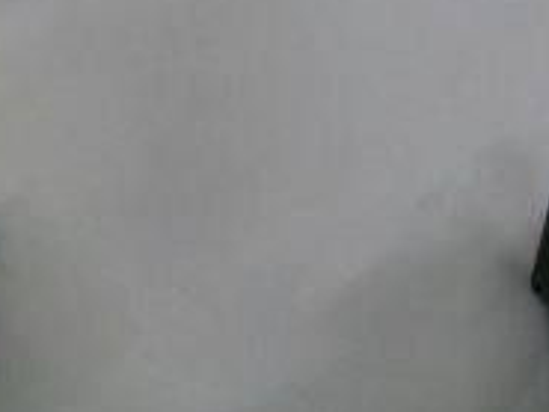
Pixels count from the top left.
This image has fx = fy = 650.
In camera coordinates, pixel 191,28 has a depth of 12 cm.
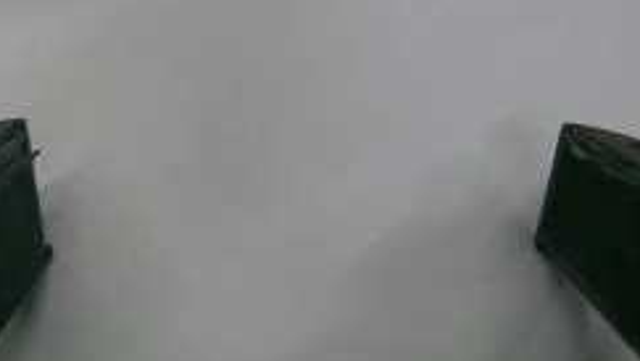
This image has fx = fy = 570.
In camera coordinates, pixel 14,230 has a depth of 8 cm.
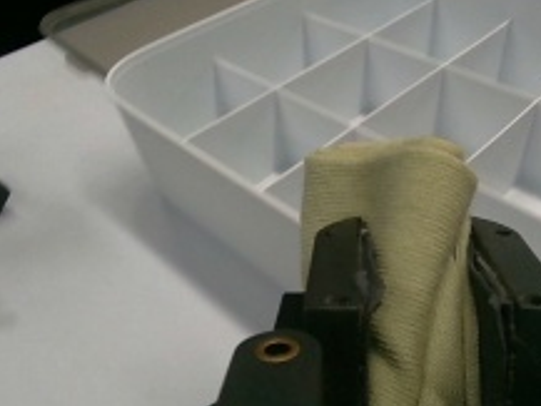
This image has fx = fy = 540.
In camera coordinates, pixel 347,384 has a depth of 7 cm.
